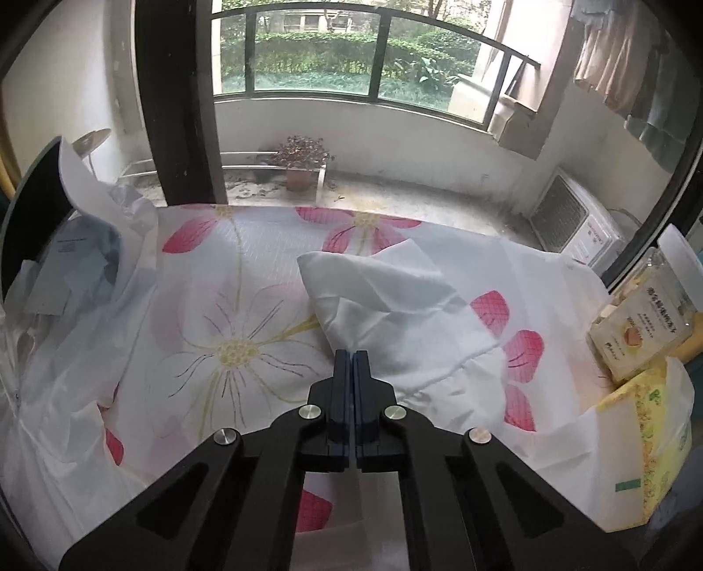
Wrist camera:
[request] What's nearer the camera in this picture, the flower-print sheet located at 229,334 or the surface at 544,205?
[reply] The flower-print sheet located at 229,334
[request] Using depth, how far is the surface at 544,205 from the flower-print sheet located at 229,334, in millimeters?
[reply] 2037 millimeters
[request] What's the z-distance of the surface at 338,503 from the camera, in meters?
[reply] 0.101 meters
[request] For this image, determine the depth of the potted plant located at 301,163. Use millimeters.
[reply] 1288 millimeters
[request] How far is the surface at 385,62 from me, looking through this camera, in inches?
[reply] 43.8 inches
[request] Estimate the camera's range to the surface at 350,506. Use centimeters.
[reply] 10.0 centimeters
